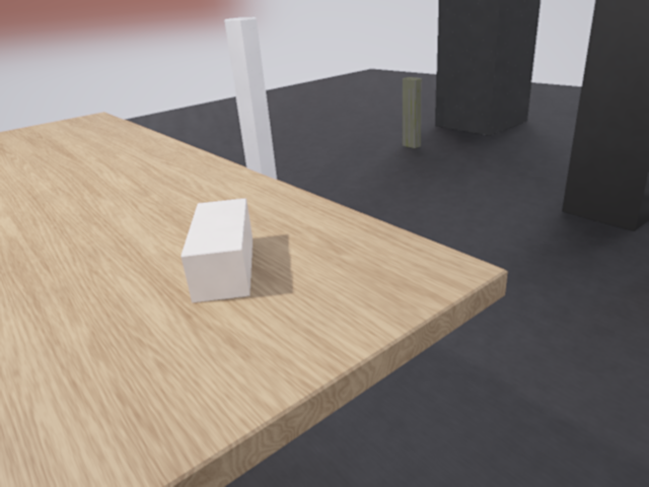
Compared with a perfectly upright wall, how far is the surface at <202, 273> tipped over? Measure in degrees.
0
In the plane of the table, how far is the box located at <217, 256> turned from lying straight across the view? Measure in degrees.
84
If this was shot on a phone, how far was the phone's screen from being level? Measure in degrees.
63
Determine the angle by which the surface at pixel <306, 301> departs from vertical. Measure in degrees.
90
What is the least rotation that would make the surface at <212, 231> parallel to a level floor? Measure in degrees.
0
